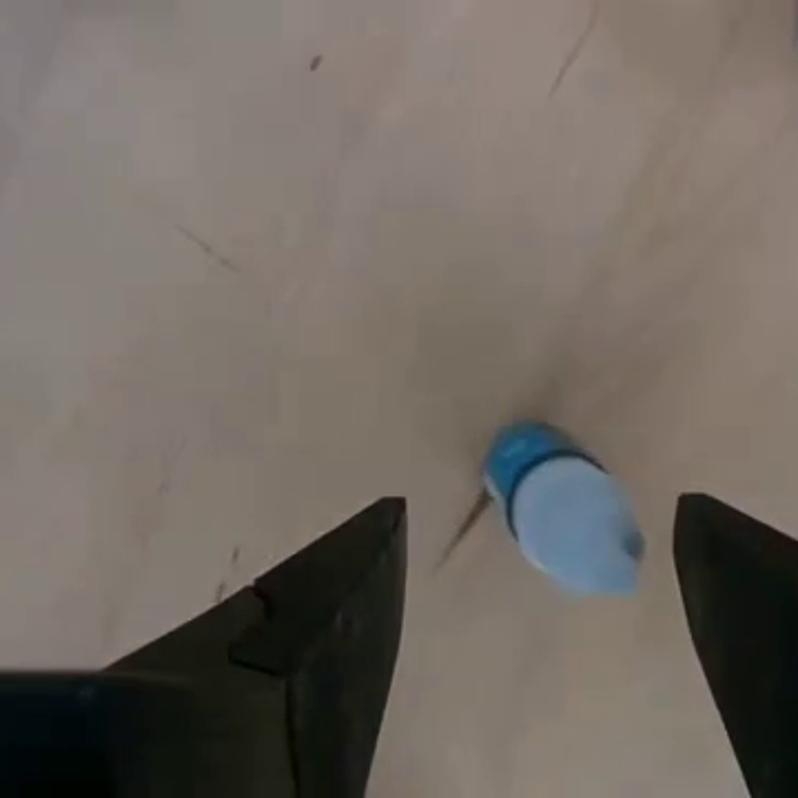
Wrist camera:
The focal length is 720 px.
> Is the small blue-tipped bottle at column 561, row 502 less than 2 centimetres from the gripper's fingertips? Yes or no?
Yes
